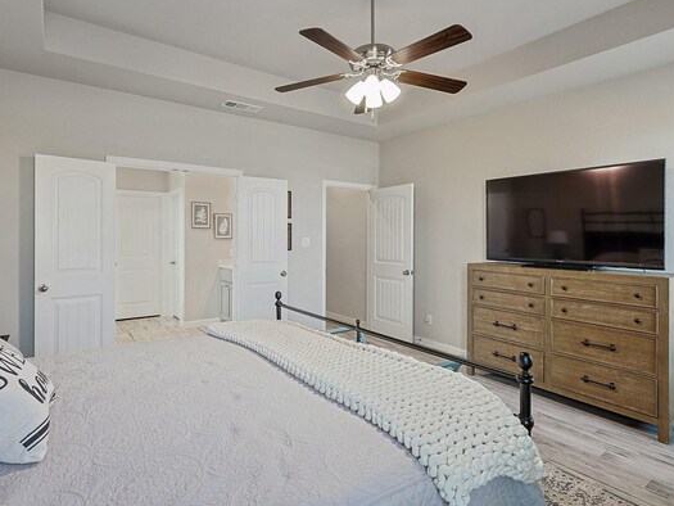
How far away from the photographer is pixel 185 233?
5.65 metres

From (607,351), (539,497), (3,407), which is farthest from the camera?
(607,351)

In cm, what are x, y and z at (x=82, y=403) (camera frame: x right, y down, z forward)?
(-91, 54, 143)

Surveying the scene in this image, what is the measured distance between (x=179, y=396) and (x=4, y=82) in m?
3.09

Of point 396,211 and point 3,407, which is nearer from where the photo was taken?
point 3,407

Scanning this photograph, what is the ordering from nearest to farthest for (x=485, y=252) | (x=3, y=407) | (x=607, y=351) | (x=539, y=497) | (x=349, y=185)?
(x=3, y=407) < (x=539, y=497) < (x=607, y=351) < (x=485, y=252) < (x=349, y=185)

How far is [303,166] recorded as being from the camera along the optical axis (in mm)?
4778

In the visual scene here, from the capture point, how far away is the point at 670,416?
107 inches

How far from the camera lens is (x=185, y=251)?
5661 millimetres

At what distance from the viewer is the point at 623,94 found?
10.8 ft

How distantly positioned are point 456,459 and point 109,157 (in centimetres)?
356

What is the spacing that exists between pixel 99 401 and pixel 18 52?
2.69 metres

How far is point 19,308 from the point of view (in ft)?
10.3

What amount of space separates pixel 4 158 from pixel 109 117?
86 cm

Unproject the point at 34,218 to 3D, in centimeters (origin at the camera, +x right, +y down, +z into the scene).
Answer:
(-239, -27, 313)

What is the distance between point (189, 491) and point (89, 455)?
36 cm

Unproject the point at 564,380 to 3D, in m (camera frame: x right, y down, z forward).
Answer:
(1.69, 0.95, 3.17)

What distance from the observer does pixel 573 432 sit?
9.21ft

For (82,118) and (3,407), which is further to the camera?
(82,118)

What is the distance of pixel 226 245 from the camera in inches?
238

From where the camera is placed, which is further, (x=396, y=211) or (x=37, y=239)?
(x=396, y=211)

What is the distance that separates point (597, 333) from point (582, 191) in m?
1.08

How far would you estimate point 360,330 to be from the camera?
2.36 m
